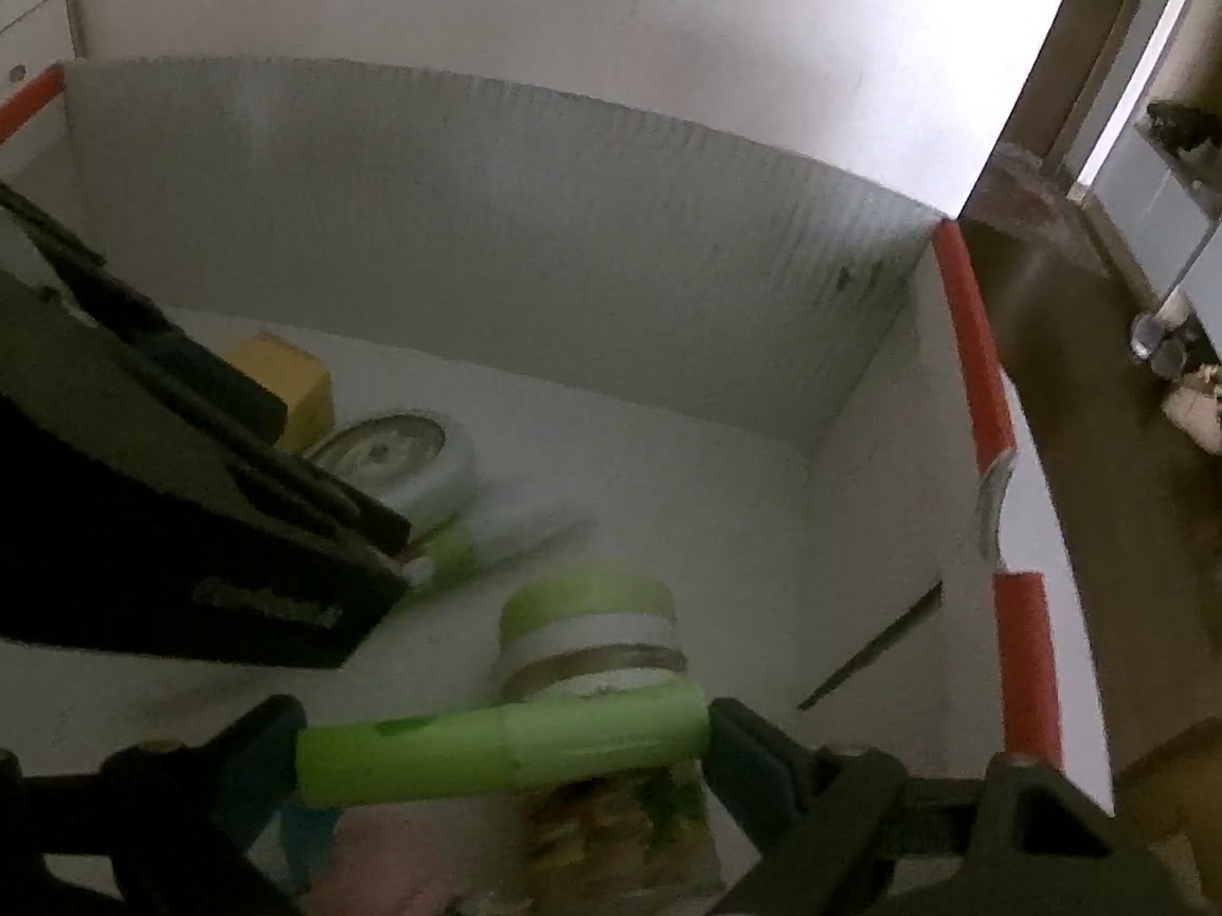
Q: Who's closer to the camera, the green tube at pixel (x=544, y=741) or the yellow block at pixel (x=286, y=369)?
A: The green tube
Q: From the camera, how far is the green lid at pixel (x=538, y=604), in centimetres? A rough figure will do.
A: Approx. 18 centimetres
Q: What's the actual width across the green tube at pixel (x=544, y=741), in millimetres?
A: Approx. 16 millimetres
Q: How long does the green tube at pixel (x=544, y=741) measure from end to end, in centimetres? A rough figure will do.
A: Approx. 8 centimetres
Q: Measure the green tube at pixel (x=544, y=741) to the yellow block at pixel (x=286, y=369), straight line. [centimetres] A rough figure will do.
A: Approx. 13 centimetres
